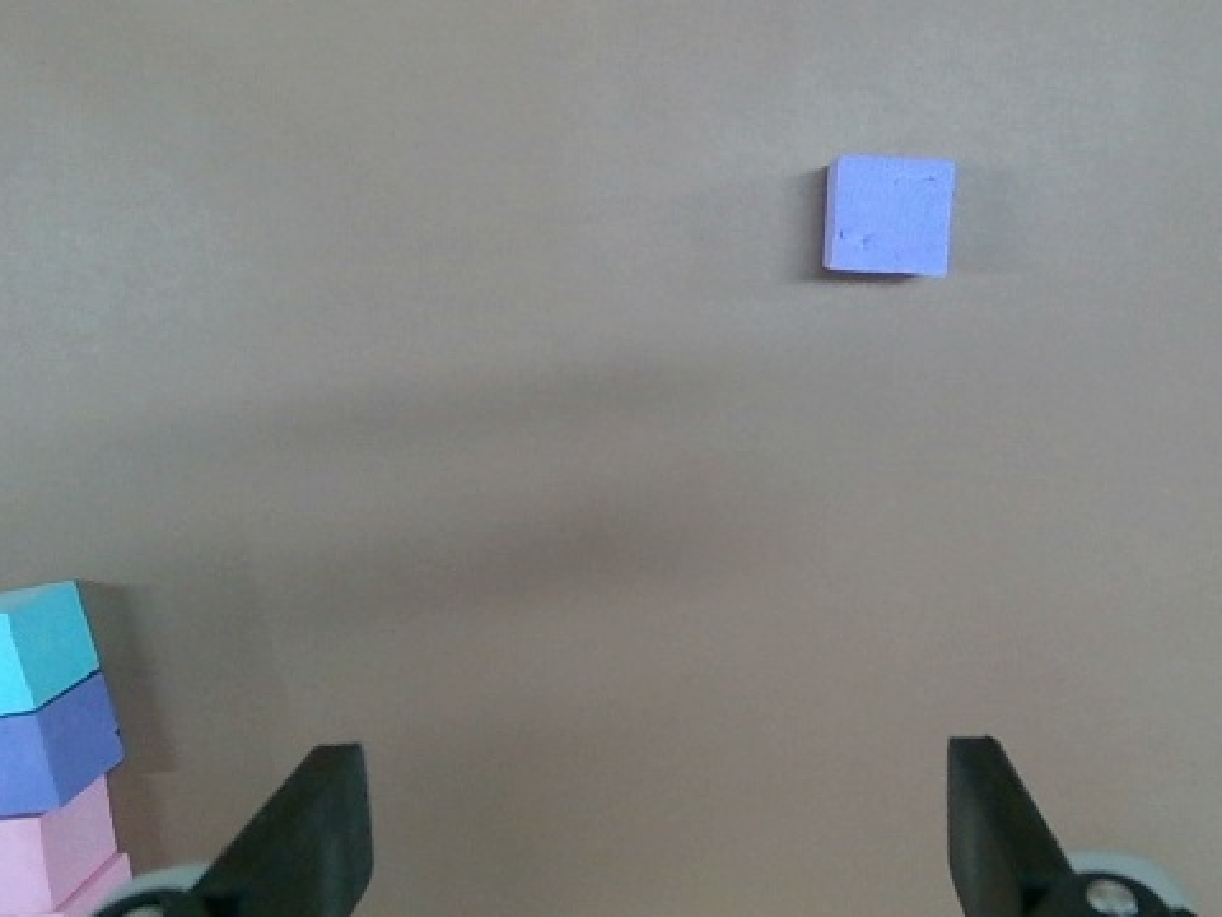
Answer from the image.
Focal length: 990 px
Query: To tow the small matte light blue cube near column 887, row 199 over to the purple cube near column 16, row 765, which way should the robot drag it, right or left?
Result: left
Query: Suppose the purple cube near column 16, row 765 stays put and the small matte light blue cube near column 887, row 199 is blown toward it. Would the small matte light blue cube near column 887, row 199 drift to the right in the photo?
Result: no
